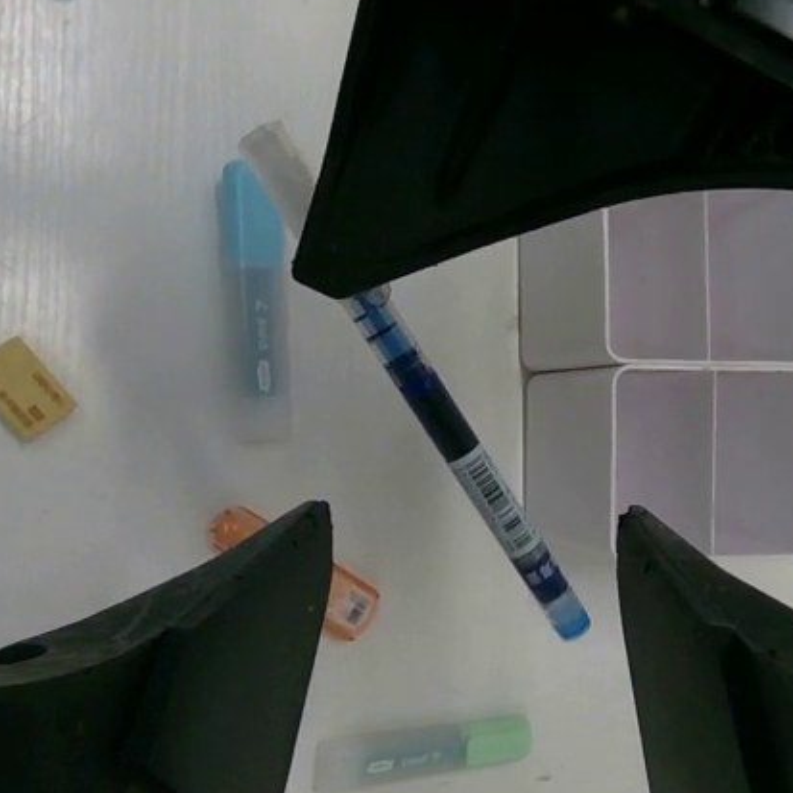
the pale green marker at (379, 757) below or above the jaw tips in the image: Below.
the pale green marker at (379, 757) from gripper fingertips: 26.1 cm.
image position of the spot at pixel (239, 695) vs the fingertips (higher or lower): Lower.
